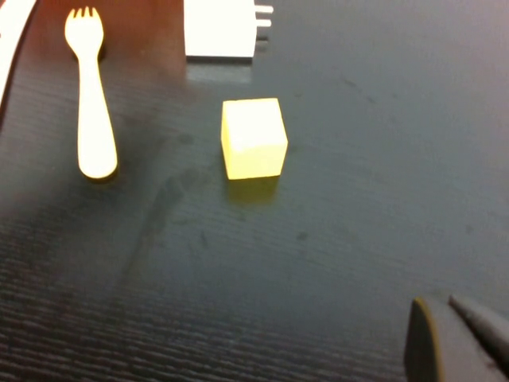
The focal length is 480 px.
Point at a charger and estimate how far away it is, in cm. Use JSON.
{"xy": [219, 27], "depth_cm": 35.5}
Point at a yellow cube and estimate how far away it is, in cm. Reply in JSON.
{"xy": [253, 134], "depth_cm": 29.4}
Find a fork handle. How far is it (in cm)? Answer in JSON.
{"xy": [98, 162], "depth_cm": 30.2}
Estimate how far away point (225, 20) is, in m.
0.36
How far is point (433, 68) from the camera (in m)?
0.40
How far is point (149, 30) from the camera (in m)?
0.38
